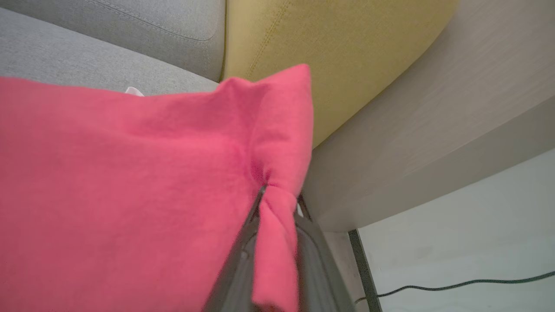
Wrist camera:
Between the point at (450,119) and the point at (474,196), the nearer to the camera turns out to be the point at (450,119).
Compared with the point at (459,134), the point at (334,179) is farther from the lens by 8 inches.
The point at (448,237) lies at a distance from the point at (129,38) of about 32 inches.
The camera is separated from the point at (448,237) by 21 inches.
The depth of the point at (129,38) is 13 inches.
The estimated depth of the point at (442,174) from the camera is 17 inches.
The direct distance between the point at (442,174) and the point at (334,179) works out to 9 inches.
